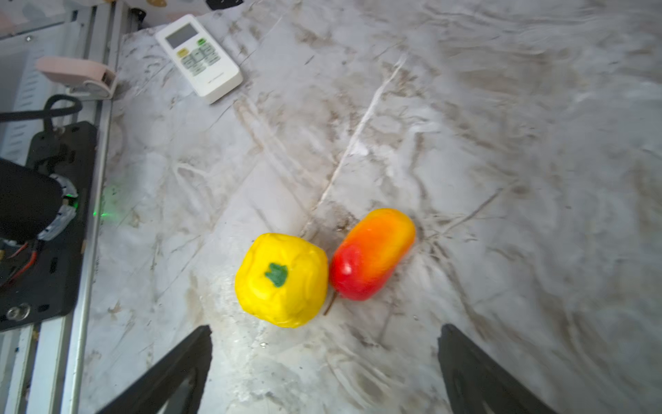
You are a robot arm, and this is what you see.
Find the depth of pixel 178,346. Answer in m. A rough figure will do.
About 0.08 meters.

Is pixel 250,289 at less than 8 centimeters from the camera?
No.

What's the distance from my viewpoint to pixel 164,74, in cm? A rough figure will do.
About 30 centimeters.

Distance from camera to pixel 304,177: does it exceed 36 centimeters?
No.

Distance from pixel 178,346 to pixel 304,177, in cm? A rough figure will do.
About 17 centimeters.

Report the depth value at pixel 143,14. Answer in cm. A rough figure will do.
About 37 centimeters.

